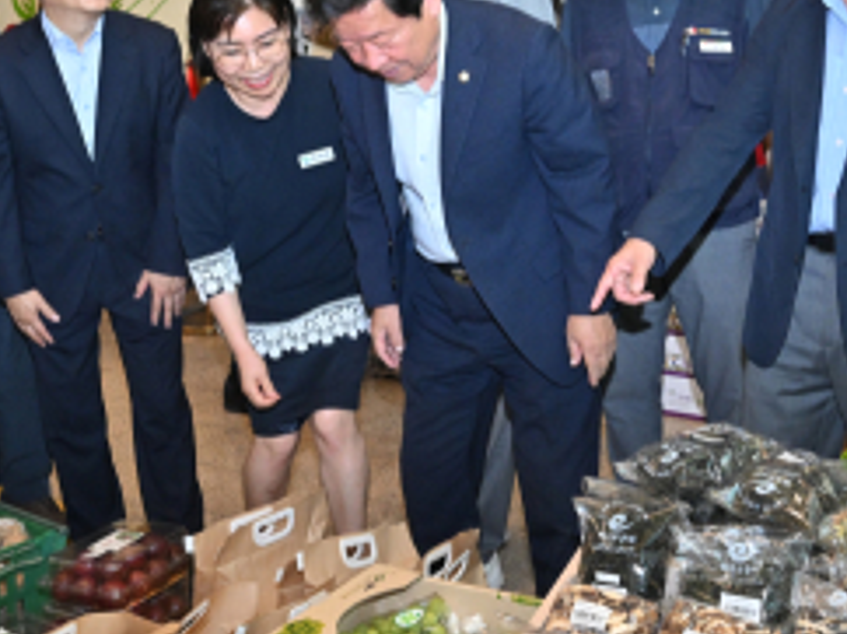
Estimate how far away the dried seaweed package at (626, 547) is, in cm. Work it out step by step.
Opposite edges: (652, 497), (652, 598)
Real span ≈ 14.0 cm
Span in the image = 598 − 497 = 101 px
Focal length ≈ 1280 px
Depth = focal length × real span / span in the image = 1280 × 14.0 / 101 = 177.4 cm
